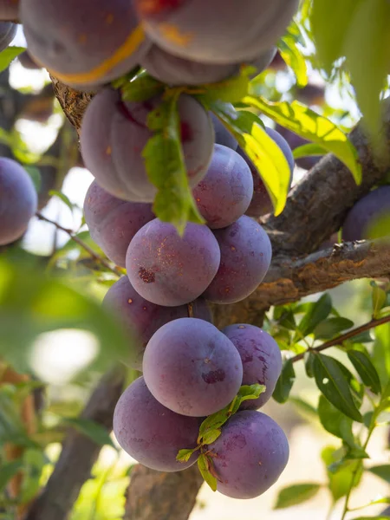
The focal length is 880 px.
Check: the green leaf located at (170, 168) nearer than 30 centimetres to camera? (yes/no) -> No.
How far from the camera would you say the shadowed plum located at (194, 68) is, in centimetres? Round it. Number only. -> 37
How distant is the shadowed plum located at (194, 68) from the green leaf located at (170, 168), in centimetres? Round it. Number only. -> 4
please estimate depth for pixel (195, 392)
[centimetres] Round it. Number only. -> 47
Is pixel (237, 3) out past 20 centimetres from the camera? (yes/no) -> Yes.
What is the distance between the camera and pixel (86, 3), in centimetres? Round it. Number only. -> 36
